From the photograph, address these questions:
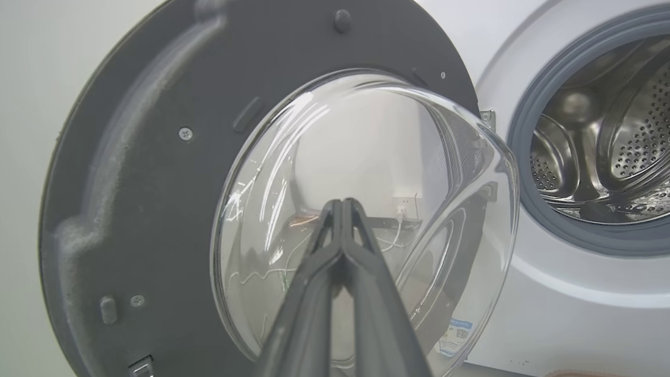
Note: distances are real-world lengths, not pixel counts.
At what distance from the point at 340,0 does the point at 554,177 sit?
781 millimetres

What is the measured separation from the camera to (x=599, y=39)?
356mm

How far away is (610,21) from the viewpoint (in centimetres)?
34.5

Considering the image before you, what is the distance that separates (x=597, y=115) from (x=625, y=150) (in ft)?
0.355

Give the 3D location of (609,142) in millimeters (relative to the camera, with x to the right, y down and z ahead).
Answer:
(655, -111, 672)

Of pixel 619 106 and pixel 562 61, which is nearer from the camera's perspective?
pixel 562 61

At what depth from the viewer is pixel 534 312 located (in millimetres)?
511

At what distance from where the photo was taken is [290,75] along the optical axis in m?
0.216

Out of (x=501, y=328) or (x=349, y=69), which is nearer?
(x=349, y=69)

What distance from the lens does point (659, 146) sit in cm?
60.9

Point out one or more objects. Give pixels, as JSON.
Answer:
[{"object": "door", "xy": [143, 162]}]

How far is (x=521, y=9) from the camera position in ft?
1.201

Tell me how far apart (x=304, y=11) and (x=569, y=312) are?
0.602 metres

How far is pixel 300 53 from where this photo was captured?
22.0 centimetres

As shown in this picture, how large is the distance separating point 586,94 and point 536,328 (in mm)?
544

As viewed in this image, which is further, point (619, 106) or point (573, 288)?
point (619, 106)

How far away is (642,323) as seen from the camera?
43.6 centimetres

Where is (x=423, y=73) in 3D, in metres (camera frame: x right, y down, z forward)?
(0.090, -0.119, 0.307)
